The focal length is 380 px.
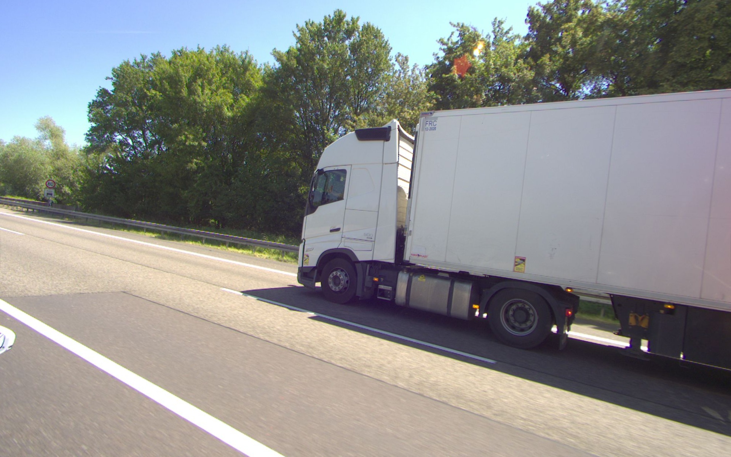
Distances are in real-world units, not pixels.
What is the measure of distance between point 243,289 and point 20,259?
214 inches

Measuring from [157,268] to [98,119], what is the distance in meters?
30.4

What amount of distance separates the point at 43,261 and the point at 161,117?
21292 millimetres

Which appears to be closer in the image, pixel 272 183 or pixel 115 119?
pixel 272 183

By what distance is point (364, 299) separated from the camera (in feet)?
26.3

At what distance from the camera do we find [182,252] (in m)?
15.9

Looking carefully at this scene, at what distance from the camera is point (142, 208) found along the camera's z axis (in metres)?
31.6

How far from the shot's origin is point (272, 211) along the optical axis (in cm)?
2431

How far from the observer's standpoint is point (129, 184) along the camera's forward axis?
33.7m

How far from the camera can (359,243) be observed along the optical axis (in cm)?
802

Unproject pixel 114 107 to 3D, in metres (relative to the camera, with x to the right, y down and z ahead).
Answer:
(-20.14, -10.08, 29.96)

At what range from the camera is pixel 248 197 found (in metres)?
24.2

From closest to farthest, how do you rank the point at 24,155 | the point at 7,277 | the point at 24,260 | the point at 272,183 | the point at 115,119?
the point at 7,277, the point at 24,260, the point at 272,183, the point at 115,119, the point at 24,155

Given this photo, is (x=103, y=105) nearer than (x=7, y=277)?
No

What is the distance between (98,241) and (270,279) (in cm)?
1026

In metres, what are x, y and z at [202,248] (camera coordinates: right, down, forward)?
(-8.02, 0.48, 18.29)

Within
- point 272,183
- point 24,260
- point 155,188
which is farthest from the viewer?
point 155,188

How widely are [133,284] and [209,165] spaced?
68.6ft

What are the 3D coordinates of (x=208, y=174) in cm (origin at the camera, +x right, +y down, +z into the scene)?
(-1116, -437, 2649)

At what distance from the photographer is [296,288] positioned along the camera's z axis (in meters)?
9.68

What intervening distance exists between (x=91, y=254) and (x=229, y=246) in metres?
10.5

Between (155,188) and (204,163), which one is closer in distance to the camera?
(204,163)

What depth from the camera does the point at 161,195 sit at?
28.9 metres
